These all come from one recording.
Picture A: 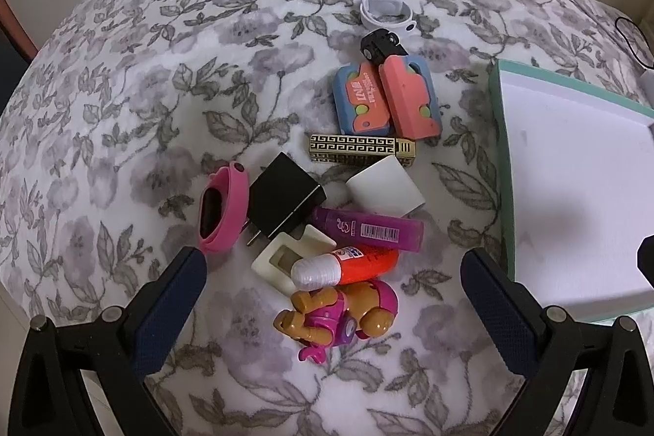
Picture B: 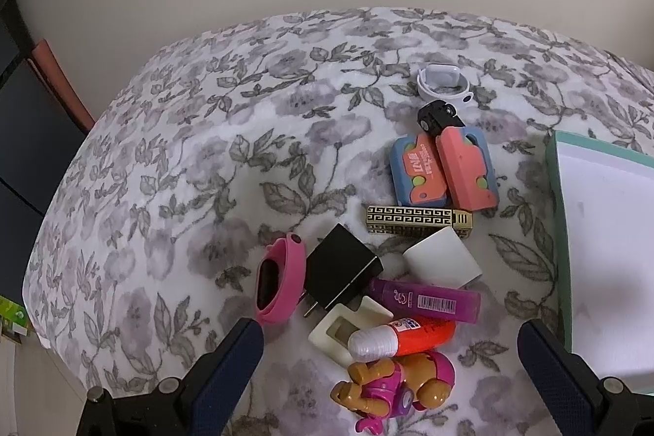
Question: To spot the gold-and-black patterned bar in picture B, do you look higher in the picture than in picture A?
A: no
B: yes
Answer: A

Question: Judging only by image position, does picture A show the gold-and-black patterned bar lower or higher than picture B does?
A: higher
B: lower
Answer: A

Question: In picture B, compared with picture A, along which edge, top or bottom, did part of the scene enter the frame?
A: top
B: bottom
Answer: A

